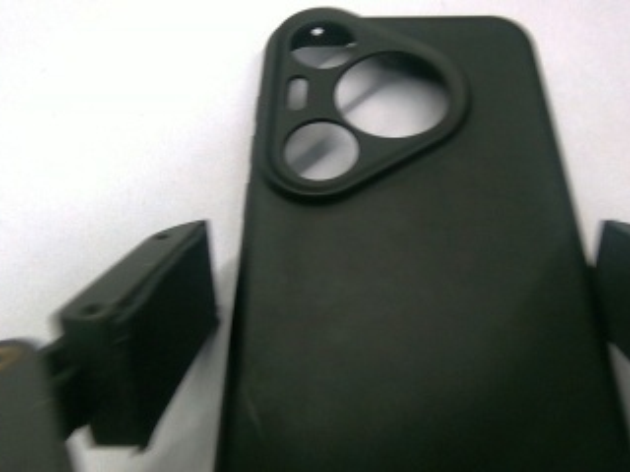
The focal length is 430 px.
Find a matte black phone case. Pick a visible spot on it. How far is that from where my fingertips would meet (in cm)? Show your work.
Where the fingertips would meet: at (394, 243), depth ≈ 11.2 cm
Matte black phone case: at (418, 358), depth ≈ 8.3 cm
Forward = object depth - fingertip depth = 8.3 - 11.2 = -2.9 cm
Right of the fingertips ≈ 0.2 cm
Down from the fingertips ≈ 2.2 cm
Straight-line distance = √(forward² + right² + down²) = √((-2.9)² + 0.2² + 2.2²) = 3.6 cm
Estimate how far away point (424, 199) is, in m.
0.098
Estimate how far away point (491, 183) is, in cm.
10.0
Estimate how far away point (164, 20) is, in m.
0.143
